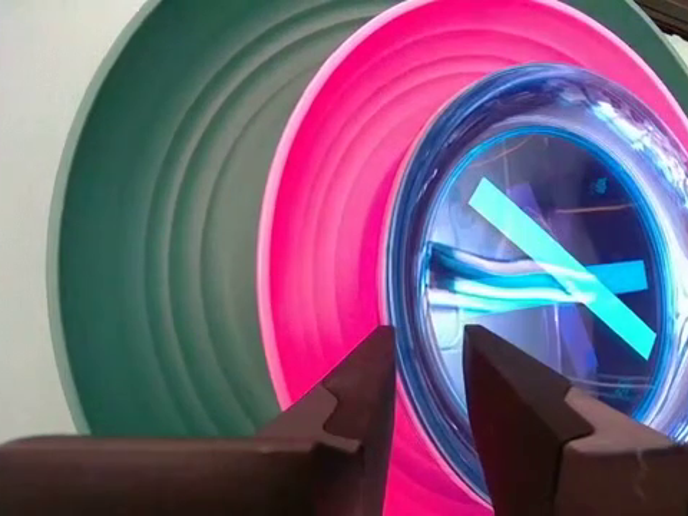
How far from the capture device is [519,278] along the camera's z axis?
0.487 feet

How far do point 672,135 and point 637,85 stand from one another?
0.078 ft

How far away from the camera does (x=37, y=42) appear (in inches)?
6.34

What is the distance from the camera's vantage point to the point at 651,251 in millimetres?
164

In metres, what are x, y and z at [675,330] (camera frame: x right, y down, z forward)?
(0.125, 0.027, 0.163)

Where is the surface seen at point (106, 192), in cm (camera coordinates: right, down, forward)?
(-7.1, -2.0, 14.6)

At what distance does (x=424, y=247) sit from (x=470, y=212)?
2.1 cm

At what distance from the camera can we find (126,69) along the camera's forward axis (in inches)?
5.90

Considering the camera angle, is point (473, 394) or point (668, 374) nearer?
point (473, 394)

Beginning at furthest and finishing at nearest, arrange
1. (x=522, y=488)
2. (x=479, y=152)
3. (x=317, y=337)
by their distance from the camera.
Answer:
1. (x=479, y=152)
2. (x=317, y=337)
3. (x=522, y=488)

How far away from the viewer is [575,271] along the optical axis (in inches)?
6.09

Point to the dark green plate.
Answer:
(151, 242)

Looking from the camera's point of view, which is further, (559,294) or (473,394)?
(559,294)

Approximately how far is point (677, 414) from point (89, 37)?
246 millimetres

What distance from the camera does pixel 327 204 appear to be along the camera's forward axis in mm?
135

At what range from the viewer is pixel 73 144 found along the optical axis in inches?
5.60

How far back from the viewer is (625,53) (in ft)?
0.543

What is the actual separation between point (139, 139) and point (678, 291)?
199mm
